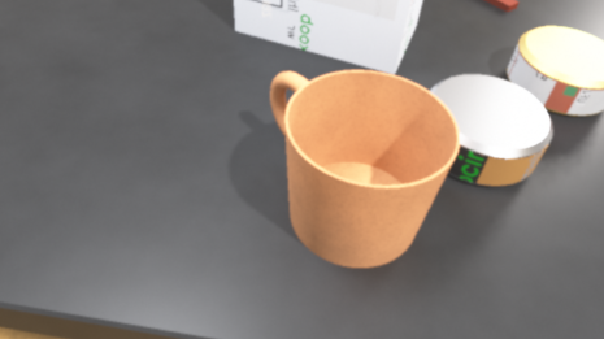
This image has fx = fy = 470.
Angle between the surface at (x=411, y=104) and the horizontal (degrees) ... 86
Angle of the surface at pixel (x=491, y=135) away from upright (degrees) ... 90
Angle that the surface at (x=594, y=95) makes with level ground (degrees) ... 90
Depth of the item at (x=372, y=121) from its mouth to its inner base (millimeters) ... 69
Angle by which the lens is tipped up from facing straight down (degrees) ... 43
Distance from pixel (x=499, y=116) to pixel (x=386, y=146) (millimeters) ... 80
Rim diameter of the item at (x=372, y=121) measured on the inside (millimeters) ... 85
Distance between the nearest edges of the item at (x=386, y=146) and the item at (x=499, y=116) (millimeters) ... 29
